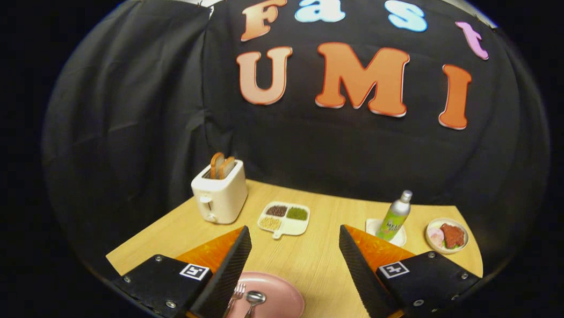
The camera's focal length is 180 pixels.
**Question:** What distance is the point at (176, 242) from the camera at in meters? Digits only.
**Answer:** 0.422

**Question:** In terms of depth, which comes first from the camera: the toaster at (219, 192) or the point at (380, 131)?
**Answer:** toaster at (219, 192)

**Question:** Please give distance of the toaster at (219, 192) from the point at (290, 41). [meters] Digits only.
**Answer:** 0.717

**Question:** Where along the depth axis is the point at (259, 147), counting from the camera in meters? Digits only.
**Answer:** 0.871

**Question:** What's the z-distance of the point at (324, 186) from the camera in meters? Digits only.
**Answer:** 0.797

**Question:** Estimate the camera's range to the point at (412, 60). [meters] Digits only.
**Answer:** 0.414

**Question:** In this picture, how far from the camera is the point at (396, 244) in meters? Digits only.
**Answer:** 0.390

